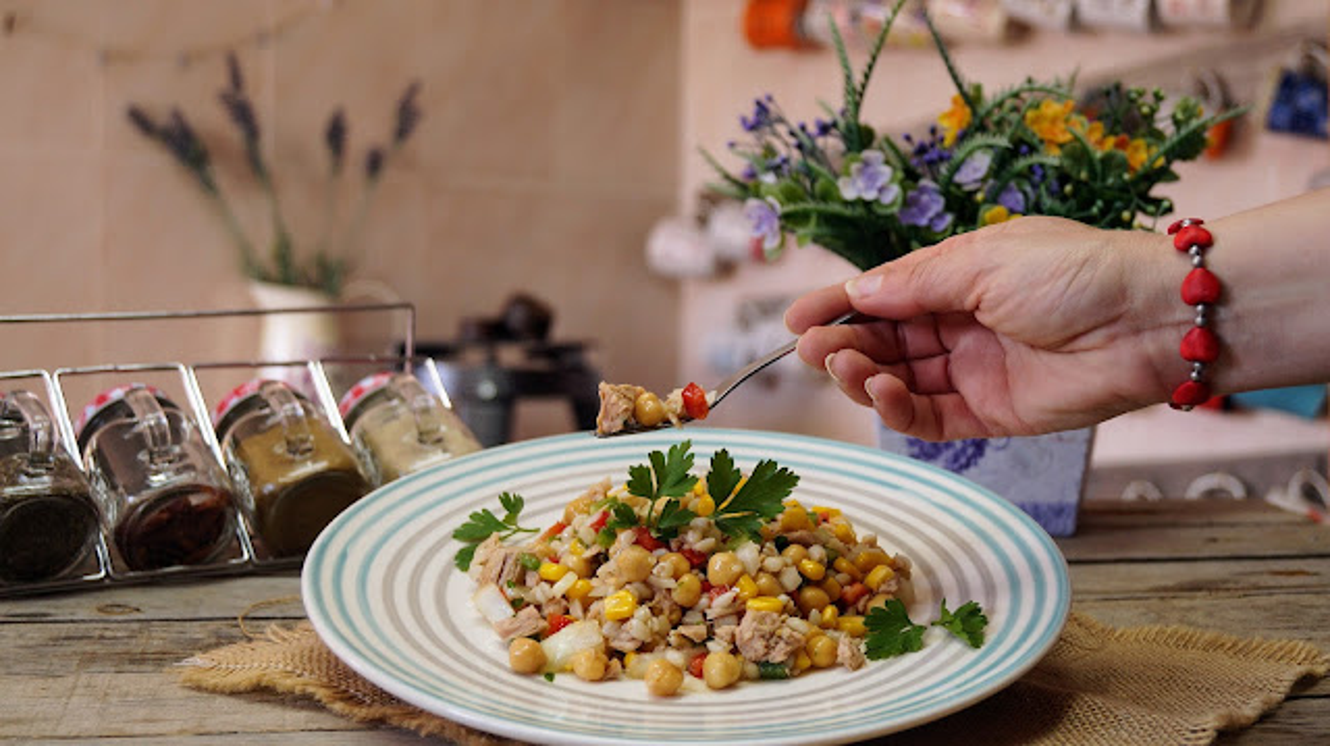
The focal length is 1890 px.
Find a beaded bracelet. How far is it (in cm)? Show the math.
Position in the image: (1202, 300)
Endpoints: (1195, 219), (1195, 406)
Span in pixels = 406 - 219 = 187 px
Physical span ≈ 6.3 cm
Depth = focal length * physical span / span in pixels = 1890 * 6.3 / 187 = 63.7 cm
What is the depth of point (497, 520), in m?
0.684
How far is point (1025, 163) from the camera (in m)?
0.747
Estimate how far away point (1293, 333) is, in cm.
62.9
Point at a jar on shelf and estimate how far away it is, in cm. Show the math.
Position in the image: (156, 481)
Endpoints: (107, 391), (202, 564)
Span in pixels = sqrt((202 - 107)^2 + (564 - 391)^2) = 197 px
Physical span ≈ 7.3 cm
Depth = focal length * physical span / span in pixels = 1890 * 7.3 / 197 = 70.0 cm
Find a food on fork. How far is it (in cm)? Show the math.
Position in the image: (647, 408)
Endpoints: (597, 414), (709, 404)
Span in pixels = sqrt((709 - 597)^2 + (414 - 404)^2) = 112 px
Physical span ≈ 4.0 cm
Depth = focal length * physical span / span in pixels = 1890 * 4.0 / 112 = 67.5 cm
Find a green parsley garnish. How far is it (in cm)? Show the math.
Position in the image: (911, 632)
Endpoints: (865, 636), (988, 620)
Span in pixels = sqrt((988 - 865)^2 + (636 - 620)^2) = 124 px
Physical span ≈ 4.0 cm
Depth = focal length * physical span / span in pixels = 1890 * 4.0 / 124 = 61.0 cm
